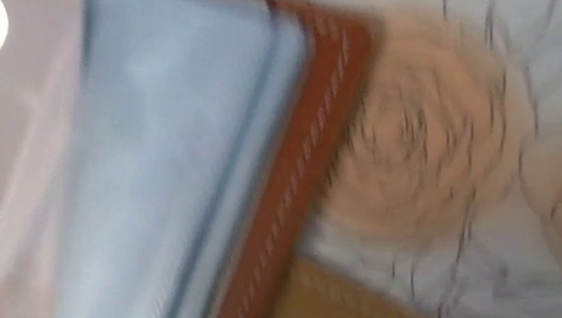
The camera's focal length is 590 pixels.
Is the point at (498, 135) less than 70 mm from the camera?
no
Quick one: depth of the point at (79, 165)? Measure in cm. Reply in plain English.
From the viewpoint of this photo, the point at (79, 165) is 12.6 cm away.
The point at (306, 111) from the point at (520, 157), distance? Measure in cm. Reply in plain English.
From the point at (306, 111) to the point at (520, 157) it is 3.5 cm.
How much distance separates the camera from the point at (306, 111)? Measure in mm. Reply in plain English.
The range from the camera to the point at (306, 111) is 107 mm.
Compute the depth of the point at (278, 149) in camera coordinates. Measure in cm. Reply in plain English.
The depth of the point at (278, 149) is 10.9 cm.
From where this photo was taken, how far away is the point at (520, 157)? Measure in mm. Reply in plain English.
The point at (520, 157) appears at a camera distance of 94 mm.
